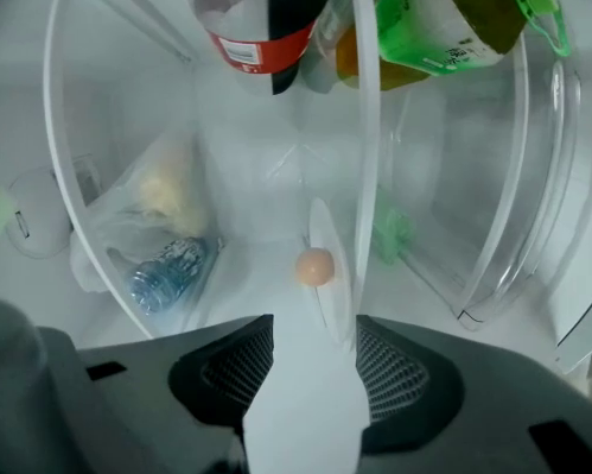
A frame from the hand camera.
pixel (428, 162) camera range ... 33.0 cm
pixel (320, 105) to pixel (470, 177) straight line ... 33.9 cm
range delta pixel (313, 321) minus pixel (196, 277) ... -5.3 cm
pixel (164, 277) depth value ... 20.1 cm
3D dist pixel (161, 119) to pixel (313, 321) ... 44.5 cm
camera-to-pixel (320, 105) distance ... 28.7 cm
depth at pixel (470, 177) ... 26.3 cm
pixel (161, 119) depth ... 27.0 cm
